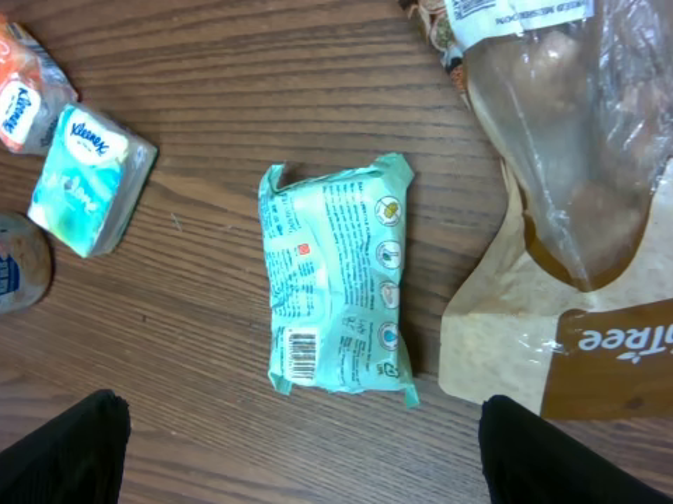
From where the picture was taken, the worktop near (x=219, y=84) is about 24.7 cm away.
The distance from the camera to the surface at (x=304, y=371) is 22.9 cm.
The camera sees the surface at (x=627, y=423) at a depth of 20.7 cm.
The surface at (x=356, y=354) and the brown bag near (x=627, y=336) sit about 10.7 cm from each other.
Along the camera's viewing axis, the teal packet near (x=338, y=273) is 21.6 cm out.
Relative to the camera, the brown bag near (x=627, y=336) sits at a depth of 16.7 cm.
From the lens, the surface at (x=311, y=170) is about 23.7 cm away.
